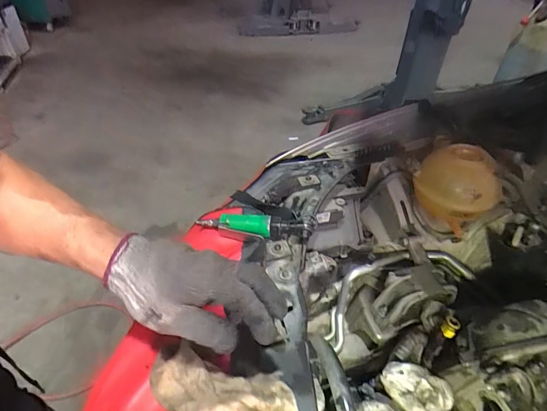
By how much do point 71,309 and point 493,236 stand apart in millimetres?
1654

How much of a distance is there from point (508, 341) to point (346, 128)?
0.487 metres

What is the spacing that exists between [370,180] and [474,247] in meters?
0.267

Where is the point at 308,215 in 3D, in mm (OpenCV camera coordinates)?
(62, 17, 592)

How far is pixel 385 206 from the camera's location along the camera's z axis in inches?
32.78

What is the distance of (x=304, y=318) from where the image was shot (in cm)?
48.1

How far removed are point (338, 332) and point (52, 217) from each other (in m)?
0.612

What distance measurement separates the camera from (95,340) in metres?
1.354

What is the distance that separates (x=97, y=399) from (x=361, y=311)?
21.57 inches

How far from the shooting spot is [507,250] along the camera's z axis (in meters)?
0.712

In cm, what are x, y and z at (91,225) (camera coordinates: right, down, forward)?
(-17.2, 1.9, 32.0)

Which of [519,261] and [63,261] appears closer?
[63,261]

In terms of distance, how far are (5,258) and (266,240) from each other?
164.8 centimetres

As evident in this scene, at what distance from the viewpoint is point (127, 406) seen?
392 mm

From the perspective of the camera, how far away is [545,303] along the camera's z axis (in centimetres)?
54.7

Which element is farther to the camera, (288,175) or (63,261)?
(288,175)

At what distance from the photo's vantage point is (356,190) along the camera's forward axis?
704mm

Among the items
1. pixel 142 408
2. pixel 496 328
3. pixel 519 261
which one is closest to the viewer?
pixel 142 408

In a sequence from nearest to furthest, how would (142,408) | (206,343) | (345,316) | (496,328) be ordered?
(206,343) → (142,408) → (496,328) → (345,316)

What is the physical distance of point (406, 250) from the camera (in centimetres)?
75.5

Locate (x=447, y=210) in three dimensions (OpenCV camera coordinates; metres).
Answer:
(0.343, 0.011, 0.666)

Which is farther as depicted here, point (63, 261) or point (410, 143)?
point (410, 143)

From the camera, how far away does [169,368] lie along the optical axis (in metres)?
0.365
